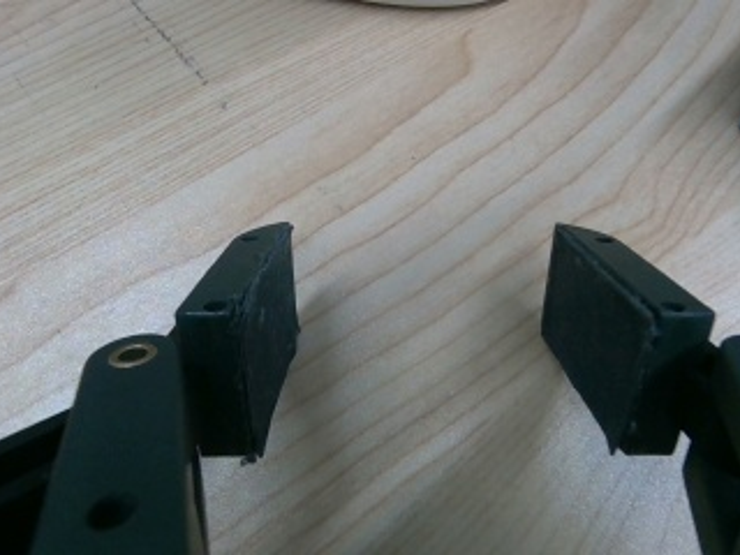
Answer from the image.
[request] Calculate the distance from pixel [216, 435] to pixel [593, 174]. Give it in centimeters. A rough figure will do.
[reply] 11
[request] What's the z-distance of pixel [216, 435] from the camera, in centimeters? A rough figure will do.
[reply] 7
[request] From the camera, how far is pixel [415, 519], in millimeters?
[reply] 92
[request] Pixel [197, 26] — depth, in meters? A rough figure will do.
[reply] 0.15
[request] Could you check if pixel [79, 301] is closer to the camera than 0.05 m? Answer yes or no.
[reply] no
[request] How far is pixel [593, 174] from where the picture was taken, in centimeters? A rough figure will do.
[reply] 13
